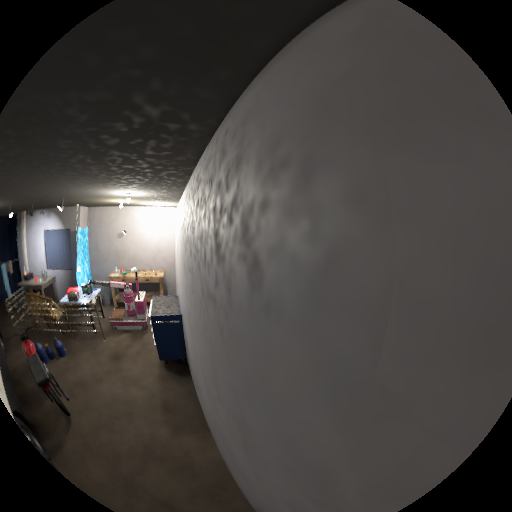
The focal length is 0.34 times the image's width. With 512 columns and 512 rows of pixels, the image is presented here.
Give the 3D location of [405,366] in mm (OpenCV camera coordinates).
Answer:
(105, 78, 74)

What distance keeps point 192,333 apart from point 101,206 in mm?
4533

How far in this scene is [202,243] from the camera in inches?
26.47

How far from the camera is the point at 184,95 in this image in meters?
0.331

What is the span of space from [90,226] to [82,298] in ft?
7.098

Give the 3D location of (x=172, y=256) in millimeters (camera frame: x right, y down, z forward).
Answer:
(-2310, 14, 4508)

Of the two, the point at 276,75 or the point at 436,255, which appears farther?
the point at 276,75

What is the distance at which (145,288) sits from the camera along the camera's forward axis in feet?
14.004

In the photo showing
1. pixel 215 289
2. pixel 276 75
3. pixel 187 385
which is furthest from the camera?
pixel 187 385

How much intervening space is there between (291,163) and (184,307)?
1.822 metres

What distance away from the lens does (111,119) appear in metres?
0.345

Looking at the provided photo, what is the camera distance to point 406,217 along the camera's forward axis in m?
0.085

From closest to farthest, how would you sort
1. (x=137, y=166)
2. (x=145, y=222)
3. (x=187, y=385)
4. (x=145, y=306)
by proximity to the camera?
(x=137, y=166) → (x=187, y=385) → (x=145, y=306) → (x=145, y=222)

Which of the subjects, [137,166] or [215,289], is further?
[137,166]

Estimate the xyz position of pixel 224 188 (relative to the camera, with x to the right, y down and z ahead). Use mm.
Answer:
(-81, -174, 427)

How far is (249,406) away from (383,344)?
0.364 meters

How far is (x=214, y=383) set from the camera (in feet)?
2.020

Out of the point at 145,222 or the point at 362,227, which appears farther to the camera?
the point at 145,222

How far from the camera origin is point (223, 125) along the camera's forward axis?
48.6cm

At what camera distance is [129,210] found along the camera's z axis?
3708mm

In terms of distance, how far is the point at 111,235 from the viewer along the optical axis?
11.726 ft

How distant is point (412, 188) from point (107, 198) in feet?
11.332

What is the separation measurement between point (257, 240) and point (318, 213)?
12.5 cm
